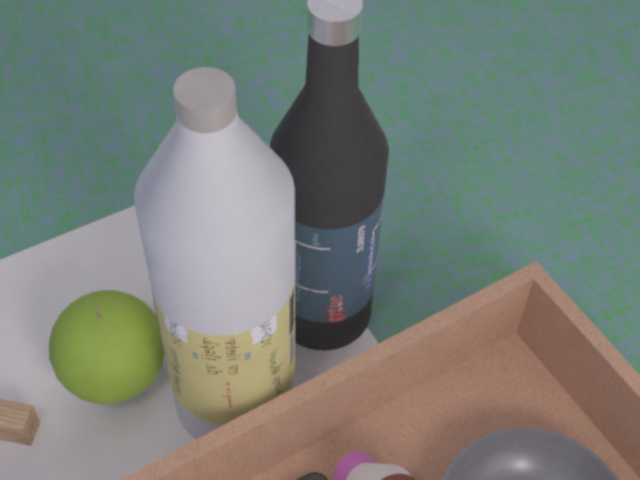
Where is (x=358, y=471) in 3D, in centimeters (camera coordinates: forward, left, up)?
(65.0, -2.5, -15.2)

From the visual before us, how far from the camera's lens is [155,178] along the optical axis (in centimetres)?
51.9

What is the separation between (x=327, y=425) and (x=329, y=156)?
0.674 ft

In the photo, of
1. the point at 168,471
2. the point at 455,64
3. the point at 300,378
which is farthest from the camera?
the point at 455,64

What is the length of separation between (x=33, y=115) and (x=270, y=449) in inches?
16.26

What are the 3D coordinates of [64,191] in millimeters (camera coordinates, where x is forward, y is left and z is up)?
(849, 219, 42)

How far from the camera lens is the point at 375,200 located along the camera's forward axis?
63.7cm

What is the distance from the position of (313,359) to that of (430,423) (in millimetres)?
101

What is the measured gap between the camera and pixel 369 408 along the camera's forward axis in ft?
2.343

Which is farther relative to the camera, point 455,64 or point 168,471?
point 455,64

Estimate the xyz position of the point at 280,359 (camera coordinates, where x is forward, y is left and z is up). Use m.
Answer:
(0.637, 0.025, -0.077)

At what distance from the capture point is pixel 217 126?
485 mm

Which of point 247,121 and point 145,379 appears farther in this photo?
point 247,121

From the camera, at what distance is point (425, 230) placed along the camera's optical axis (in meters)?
0.831

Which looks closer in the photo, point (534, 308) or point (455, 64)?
point (534, 308)

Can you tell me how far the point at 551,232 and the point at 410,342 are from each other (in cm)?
22.0

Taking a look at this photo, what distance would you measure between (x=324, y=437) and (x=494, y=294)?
15.8 centimetres

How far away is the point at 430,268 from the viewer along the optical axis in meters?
0.807

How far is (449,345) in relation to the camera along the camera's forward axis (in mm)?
711

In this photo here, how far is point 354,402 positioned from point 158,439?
5.64 inches

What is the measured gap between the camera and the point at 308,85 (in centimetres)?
57.8

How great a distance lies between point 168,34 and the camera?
97.3 cm

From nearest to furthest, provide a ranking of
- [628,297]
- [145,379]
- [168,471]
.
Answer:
[168,471] < [145,379] < [628,297]
